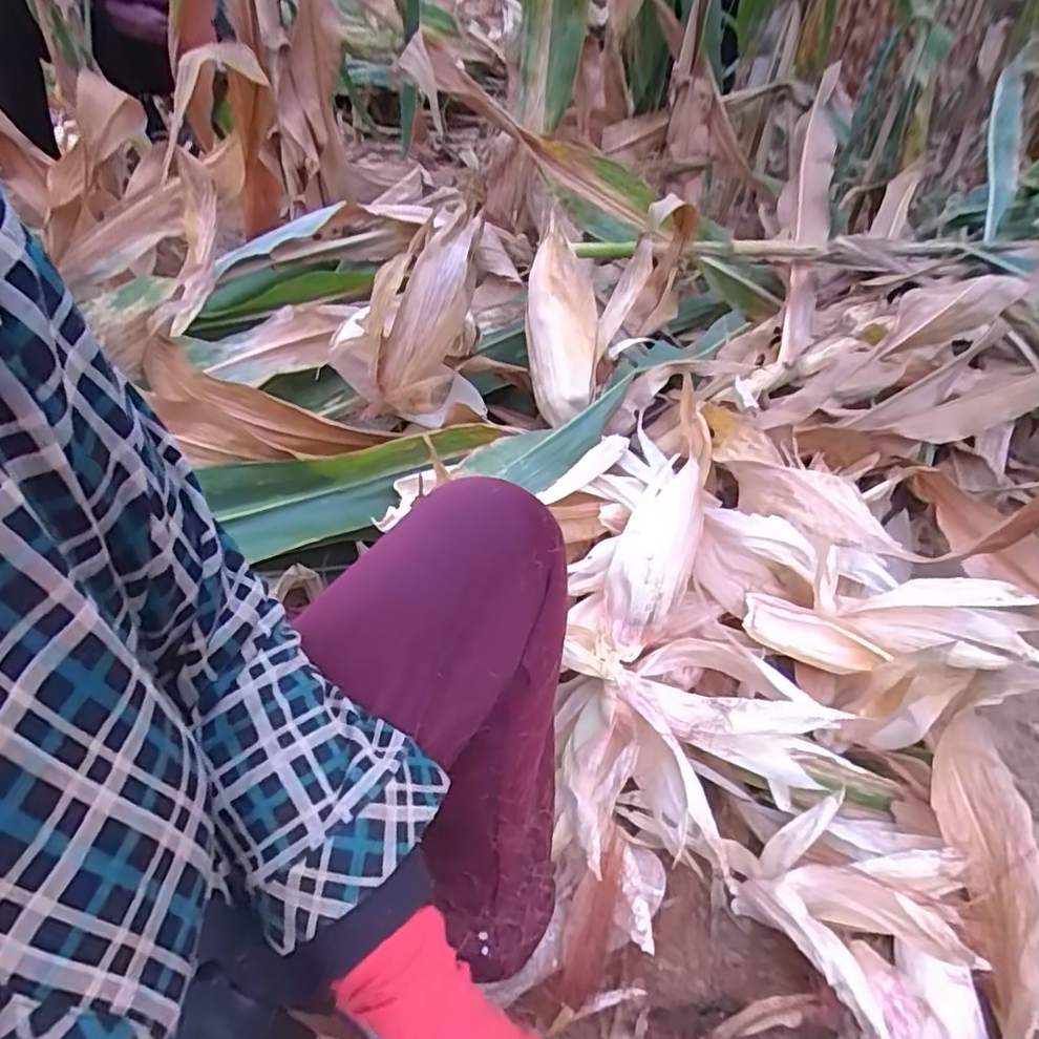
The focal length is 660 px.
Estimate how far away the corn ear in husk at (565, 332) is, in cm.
82.8
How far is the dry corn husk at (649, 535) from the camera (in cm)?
65.7
